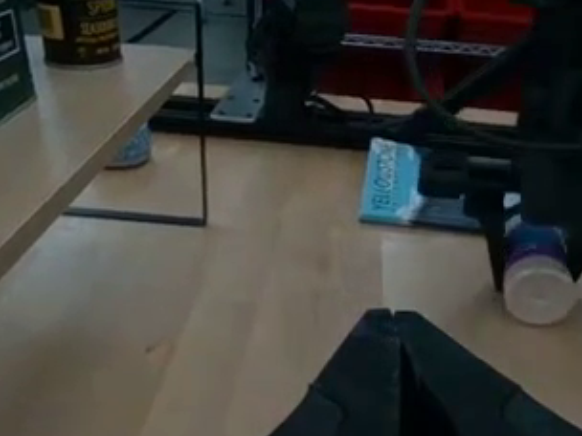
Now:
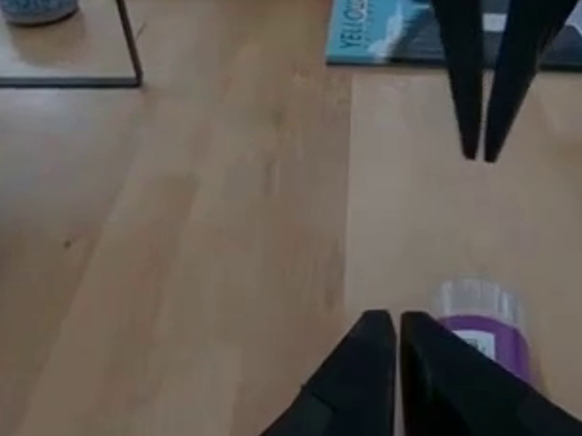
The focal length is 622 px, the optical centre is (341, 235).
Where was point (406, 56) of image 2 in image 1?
[427, 220]
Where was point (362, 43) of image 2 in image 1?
[390, 206]
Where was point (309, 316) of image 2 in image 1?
hidden
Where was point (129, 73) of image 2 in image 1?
[196, 214]
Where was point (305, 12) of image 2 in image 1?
[341, 177]
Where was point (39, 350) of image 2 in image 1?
[129, 434]
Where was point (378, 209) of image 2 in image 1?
hidden
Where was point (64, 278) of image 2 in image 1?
[148, 377]
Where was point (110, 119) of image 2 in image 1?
[180, 251]
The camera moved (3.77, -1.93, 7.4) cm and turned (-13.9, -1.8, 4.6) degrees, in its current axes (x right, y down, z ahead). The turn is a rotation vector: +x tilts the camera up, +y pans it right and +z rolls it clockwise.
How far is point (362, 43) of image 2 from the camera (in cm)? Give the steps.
Same point in image 1: (390, 206)
Lens distortion: small
With the camera's turn undone = (390, 206) rotated by (13.9, 1.8, -4.6) degrees = (403, 45)
Shift in x = 403 - 362 = 41 px
Pixels from centre = 403 - 341 = 62 px
Depth = (focal length * move right - pixels from centre * move ahead) / shift = (622 * 3.77 - 62 * 7.4) / 41 = (2344.94 - 458.8) / 41 = 1886.14 / 41 = 46.0 cm
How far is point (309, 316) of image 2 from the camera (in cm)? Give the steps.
Same point in image 1: hidden, so can't triangulate
Estimated depth ≈ 28.8 cm
